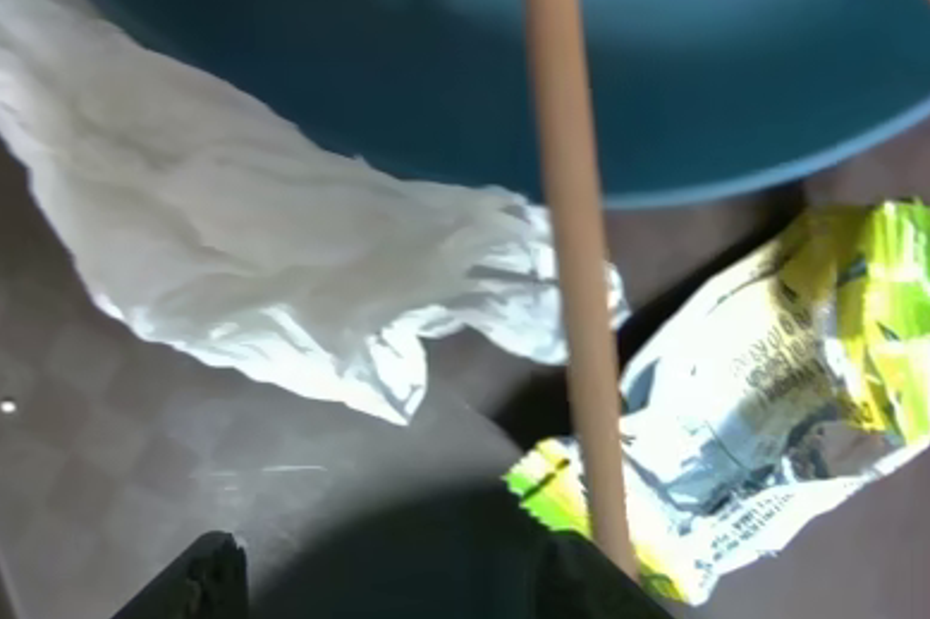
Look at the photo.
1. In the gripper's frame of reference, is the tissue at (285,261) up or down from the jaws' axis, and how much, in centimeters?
Move 2.2 cm up.
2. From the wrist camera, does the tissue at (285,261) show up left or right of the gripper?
Pretty sure it's left.
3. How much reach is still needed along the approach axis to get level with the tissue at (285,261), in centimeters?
The tissue at (285,261) is 4.6 cm ahead.
